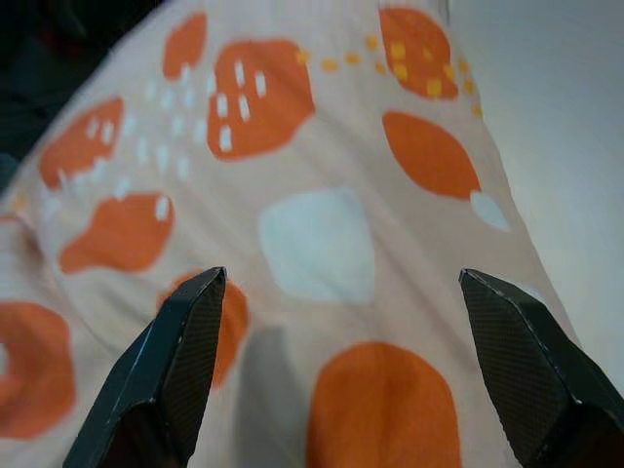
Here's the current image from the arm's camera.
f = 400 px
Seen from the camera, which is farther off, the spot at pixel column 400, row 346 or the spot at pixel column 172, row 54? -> Of the spot at pixel column 400, row 346 and the spot at pixel column 172, row 54, the one farther from the camera is the spot at pixel column 172, row 54.
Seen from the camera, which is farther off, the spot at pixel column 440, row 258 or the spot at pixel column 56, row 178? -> Of the spot at pixel column 440, row 258 and the spot at pixel column 56, row 178, the one farther from the camera is the spot at pixel column 56, row 178.
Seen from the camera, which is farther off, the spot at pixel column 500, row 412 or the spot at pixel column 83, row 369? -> Of the spot at pixel column 500, row 412 and the spot at pixel column 83, row 369, the one farther from the camera is the spot at pixel column 83, row 369.
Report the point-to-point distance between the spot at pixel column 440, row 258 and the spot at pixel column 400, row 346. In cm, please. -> The spot at pixel column 440, row 258 and the spot at pixel column 400, row 346 are 4.0 centimetres apart.
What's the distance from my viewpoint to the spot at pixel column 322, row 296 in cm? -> The depth at the spot at pixel column 322, row 296 is 15.3 centimetres.
